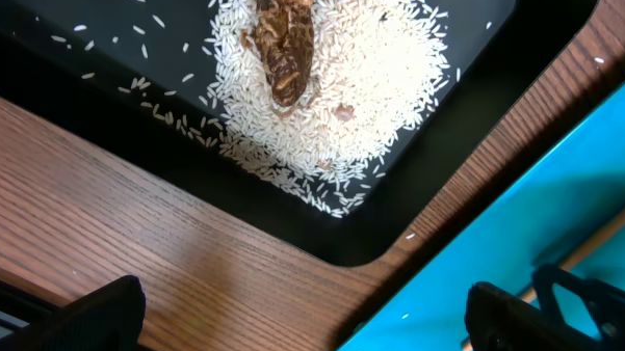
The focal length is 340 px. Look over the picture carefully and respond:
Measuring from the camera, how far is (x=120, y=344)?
0.272ft

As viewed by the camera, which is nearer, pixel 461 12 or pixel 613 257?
pixel 461 12

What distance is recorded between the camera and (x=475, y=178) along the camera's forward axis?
221mm

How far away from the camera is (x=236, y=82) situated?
182mm

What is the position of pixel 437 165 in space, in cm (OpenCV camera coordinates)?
(6.7, -0.5, 18.2)

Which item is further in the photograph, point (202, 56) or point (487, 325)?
point (202, 56)

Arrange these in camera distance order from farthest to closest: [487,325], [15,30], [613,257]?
[613,257]
[15,30]
[487,325]

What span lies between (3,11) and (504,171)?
0.961ft

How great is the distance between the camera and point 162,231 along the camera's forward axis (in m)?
0.221

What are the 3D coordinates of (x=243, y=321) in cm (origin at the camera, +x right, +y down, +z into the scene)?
(-5.3, 11.2, 25.8)

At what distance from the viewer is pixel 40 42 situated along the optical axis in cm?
16.7

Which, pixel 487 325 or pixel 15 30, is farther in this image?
pixel 15 30

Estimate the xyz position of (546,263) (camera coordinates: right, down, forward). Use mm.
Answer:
(174, 65, 252)

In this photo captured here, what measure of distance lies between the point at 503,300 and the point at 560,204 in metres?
0.194

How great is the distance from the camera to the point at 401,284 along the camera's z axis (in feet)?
0.831

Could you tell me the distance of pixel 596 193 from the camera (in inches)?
9.05

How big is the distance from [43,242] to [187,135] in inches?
5.08

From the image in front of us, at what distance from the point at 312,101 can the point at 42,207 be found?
0.183 meters

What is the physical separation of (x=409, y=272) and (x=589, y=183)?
0.437 feet

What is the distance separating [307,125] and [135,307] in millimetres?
128

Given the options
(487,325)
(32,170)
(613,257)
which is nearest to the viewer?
(487,325)

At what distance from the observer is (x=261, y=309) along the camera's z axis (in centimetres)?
25.4

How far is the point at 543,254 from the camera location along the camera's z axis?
24.8 centimetres
